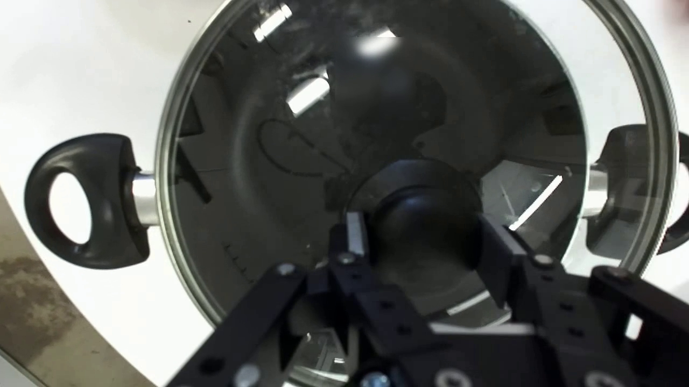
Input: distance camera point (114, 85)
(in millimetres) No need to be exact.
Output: 312 millimetres
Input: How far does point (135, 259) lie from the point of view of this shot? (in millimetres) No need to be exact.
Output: 255 millimetres
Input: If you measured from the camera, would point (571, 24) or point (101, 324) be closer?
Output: Point (571, 24)
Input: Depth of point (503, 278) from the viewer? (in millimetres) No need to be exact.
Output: 135 millimetres
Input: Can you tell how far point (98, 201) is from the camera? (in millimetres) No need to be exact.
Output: 231 millimetres
